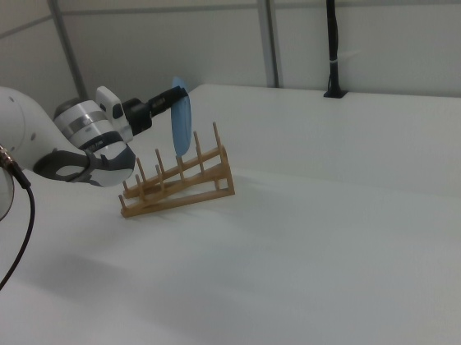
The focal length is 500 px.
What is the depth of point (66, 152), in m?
0.82
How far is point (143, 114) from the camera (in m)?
1.11
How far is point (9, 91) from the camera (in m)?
0.73
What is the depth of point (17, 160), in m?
0.77
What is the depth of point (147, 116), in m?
1.11
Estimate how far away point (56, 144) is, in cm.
79.4
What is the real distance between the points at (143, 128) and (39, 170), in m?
0.36
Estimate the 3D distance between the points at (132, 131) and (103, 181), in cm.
20.2
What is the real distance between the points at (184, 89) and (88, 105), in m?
0.28
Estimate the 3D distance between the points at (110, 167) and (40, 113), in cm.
18.5
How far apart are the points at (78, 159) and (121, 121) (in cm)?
24.8
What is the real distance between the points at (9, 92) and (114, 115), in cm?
32.7
